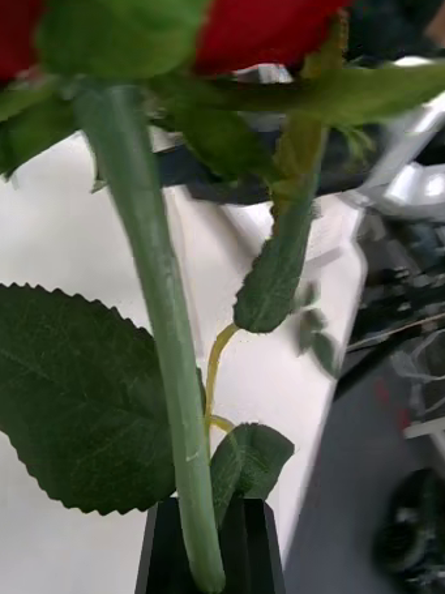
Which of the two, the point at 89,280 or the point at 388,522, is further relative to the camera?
the point at 388,522

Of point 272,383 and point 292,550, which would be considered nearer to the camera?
point 272,383

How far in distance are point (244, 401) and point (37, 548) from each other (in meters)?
0.28

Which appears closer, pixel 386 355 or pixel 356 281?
pixel 356 281

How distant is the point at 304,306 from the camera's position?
0.77m

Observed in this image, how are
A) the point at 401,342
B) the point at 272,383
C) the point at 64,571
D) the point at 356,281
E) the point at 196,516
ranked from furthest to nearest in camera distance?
1. the point at 401,342
2. the point at 356,281
3. the point at 272,383
4. the point at 64,571
5. the point at 196,516

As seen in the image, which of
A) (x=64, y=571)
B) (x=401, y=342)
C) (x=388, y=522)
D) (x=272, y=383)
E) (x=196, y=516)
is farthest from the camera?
(x=388, y=522)

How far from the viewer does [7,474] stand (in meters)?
0.34

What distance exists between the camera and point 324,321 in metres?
0.81

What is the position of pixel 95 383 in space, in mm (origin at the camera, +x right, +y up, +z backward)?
(-27, -18, -110)

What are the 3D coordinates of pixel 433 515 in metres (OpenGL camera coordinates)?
(0.909, -0.936, -2.280)

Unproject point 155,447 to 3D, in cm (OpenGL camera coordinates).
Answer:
(-1.4, -3.1, -11.0)

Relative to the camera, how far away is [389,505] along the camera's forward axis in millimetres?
2383

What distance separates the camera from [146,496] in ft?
0.36

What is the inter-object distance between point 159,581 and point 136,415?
32 mm

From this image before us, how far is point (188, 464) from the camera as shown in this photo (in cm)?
8.6

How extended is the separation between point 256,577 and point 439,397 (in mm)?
3432

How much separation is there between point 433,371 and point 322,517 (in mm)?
1829

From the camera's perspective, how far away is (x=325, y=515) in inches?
77.97

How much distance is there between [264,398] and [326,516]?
1.58 metres

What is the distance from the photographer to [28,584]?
329 millimetres

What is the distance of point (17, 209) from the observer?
43.6 cm

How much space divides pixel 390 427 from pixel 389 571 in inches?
29.55
